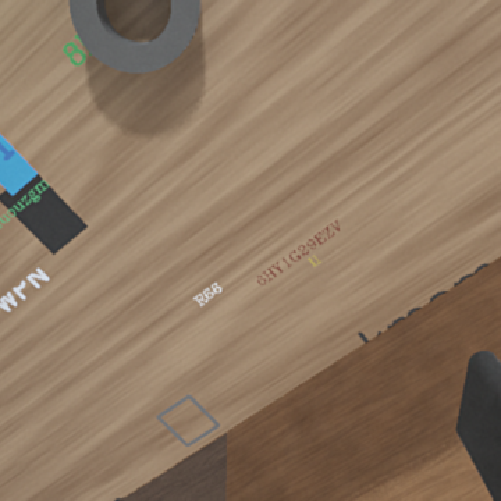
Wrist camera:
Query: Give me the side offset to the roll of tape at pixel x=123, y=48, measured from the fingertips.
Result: 4.2 cm to the left
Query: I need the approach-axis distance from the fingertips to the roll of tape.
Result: 18.2 cm
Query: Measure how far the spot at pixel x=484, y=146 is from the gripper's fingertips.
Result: 23.5 cm
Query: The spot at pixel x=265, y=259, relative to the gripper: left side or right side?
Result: Right
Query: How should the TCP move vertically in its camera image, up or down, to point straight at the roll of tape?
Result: Up
